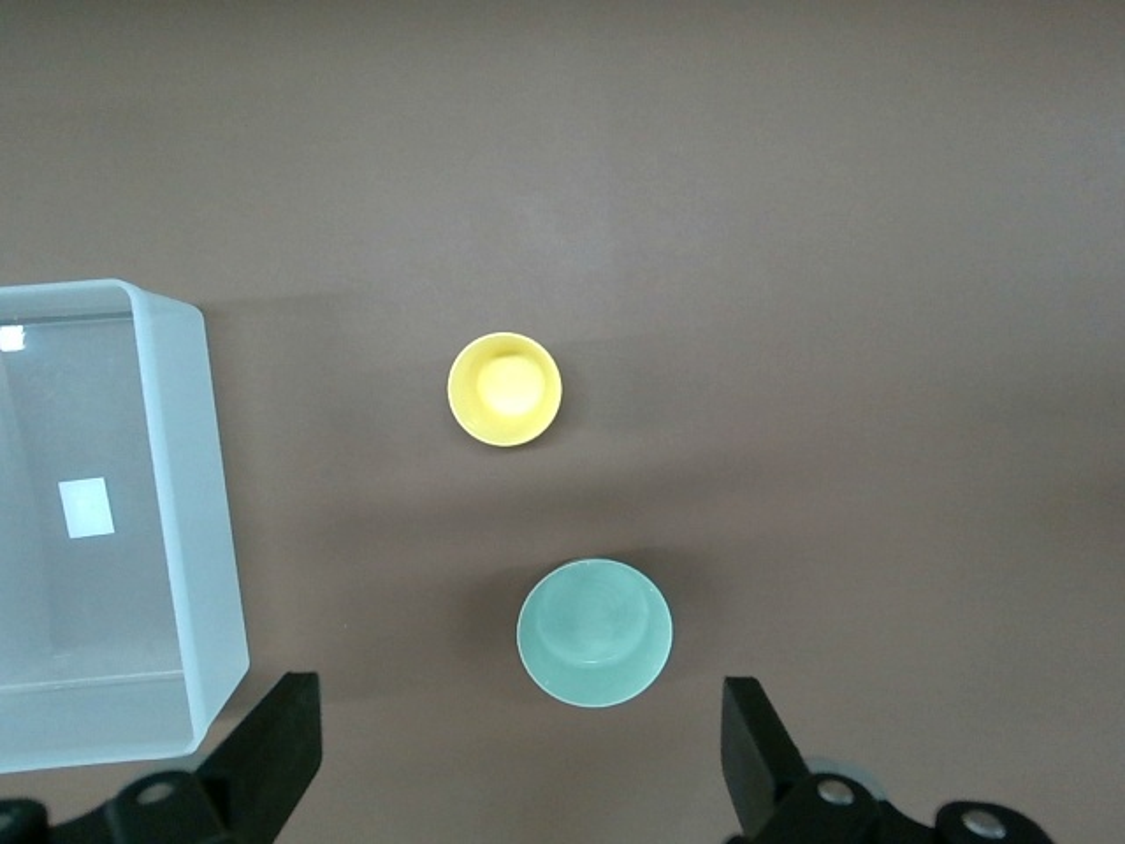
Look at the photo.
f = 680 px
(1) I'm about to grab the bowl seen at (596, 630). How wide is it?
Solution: 124mm.
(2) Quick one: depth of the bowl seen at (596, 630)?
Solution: 567mm.
